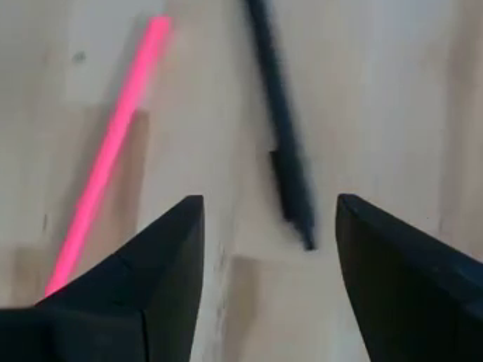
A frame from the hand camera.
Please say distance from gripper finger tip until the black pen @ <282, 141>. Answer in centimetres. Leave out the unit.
7.7
